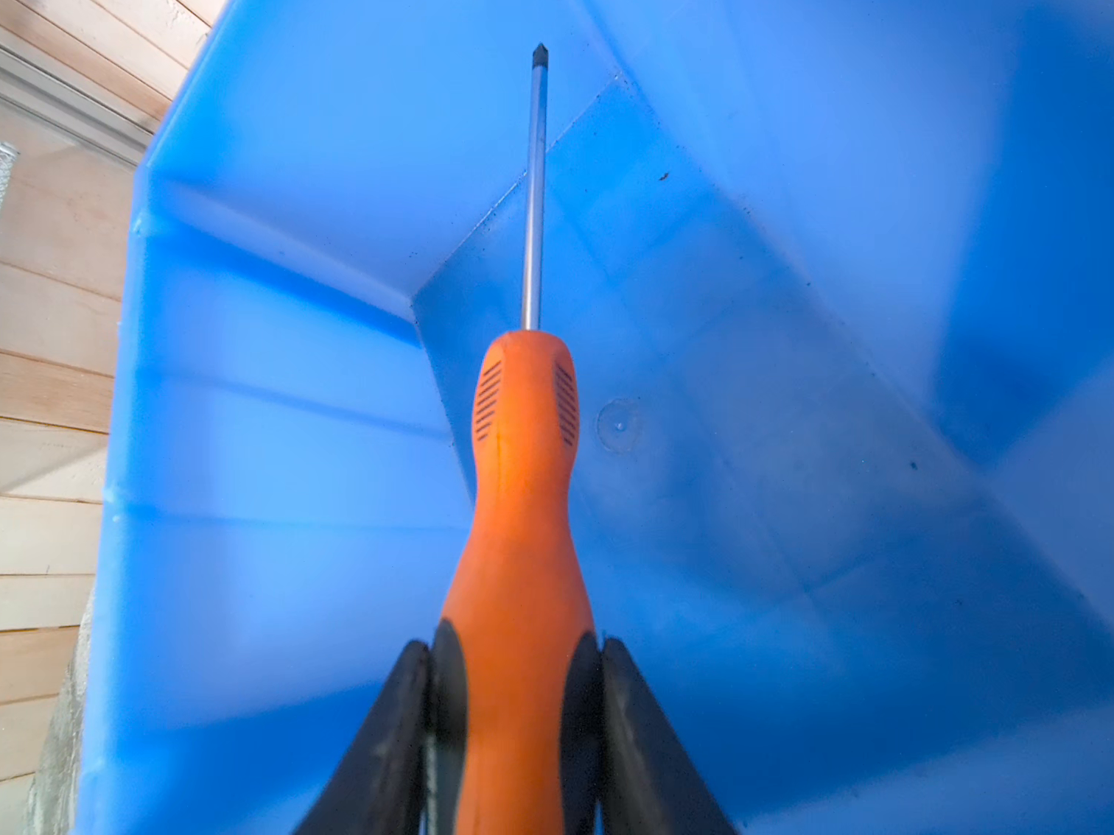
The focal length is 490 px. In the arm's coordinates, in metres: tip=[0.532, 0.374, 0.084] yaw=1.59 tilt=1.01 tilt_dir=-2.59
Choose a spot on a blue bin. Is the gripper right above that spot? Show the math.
Blue bin: pixel (846, 542)
Where the gripper would land: (638, 637)
Gap right in the picture ≈ 0.053 m
Gap up in the picture ≈ 0.021 m
Picture right, in the arm's axes = (cos(yaw), sin(yaw)) = (cos(1.59), sin(1.59)) = (-0.019, 1.000)
Picture up, in the arm's axes = (-sin(yaw), cos(yaw)) = (-1.000, -0.019)
Move = gap right × picture right + gap up × picture up = 0.053 × (-0.019, 1.000) + 0.021 × (-1.000, -0.019) = (-0.022, 0.053) m
New position = tip + move = (0.532, 0.374) + (-0.022, 0.053) = (0.510, 0.427) m
Length of the move = √((-0.022)² + 0.053²) = 0.057 m
Lined up (within 0.02 m)? 0.057 ≥ 0.02, so no
